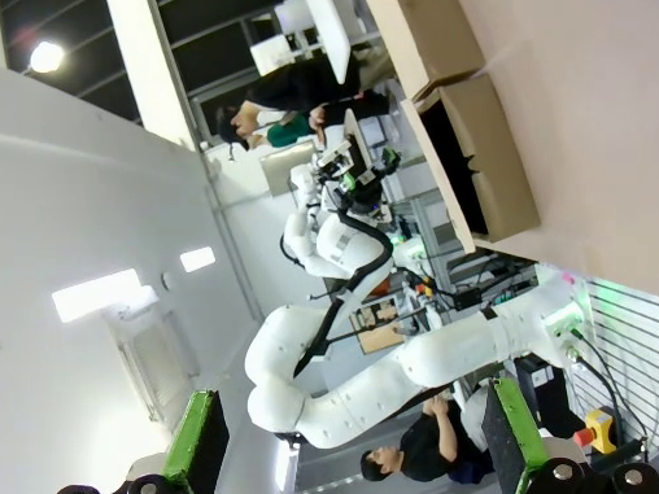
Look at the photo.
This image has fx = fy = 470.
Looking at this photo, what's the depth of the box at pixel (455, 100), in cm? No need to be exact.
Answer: 65 cm.
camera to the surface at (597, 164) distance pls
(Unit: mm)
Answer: 457 mm or so.
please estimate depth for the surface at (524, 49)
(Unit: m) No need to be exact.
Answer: 0.52 m.
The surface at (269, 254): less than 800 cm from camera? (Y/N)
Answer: Y
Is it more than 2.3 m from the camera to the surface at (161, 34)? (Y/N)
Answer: Y
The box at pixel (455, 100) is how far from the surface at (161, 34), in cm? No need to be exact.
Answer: It comes to 541 cm.
